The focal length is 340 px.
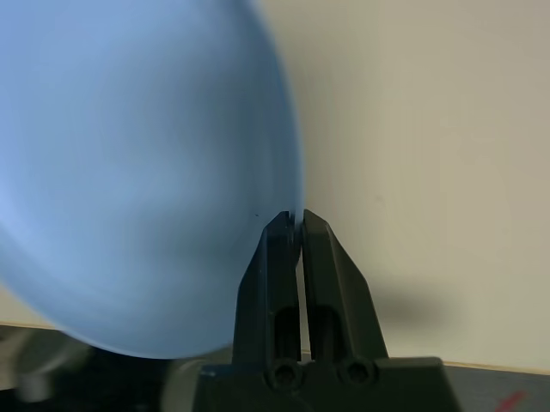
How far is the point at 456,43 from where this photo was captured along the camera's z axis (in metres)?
0.135

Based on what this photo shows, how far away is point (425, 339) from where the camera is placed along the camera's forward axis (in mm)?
151

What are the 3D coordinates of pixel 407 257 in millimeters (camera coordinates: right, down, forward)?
(61, 23, 149)

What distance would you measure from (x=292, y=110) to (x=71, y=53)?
0.102 meters

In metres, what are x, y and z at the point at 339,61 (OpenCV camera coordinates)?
(0.031, -0.064, 0.149)

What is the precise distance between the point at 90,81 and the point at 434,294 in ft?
0.597

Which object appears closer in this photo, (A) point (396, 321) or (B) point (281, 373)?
(B) point (281, 373)

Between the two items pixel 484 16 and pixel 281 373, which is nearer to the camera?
pixel 281 373

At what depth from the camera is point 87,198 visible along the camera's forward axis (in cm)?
17.2

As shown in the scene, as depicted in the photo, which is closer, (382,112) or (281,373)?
(281,373)

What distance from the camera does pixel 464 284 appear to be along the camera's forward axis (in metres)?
0.143

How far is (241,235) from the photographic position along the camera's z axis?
0.157 meters

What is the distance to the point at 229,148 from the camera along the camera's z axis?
150mm

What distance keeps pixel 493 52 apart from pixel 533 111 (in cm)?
2.7

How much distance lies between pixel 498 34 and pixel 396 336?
0.133 m

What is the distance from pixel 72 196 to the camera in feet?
0.565

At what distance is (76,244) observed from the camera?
0.176 m

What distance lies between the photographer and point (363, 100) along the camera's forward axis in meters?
0.148

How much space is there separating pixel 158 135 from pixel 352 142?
8.9 centimetres

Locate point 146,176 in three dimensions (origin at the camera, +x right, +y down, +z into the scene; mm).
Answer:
(-61, -14, 164)

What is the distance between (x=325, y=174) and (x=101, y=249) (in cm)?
12.1
